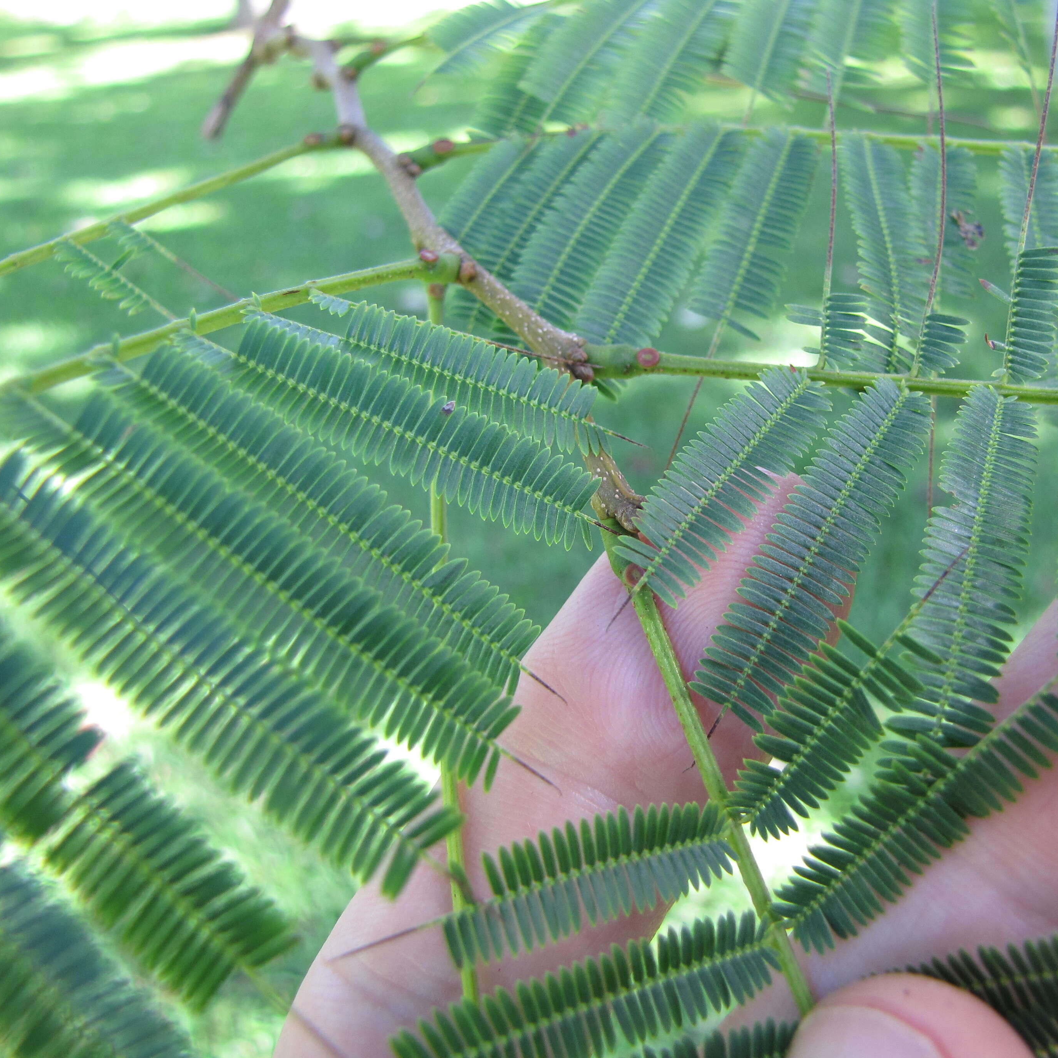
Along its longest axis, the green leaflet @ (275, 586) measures 42 mm.
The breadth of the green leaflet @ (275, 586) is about 8 mm.
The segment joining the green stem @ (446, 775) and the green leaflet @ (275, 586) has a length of 23 mm.
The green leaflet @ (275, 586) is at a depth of 74 mm.
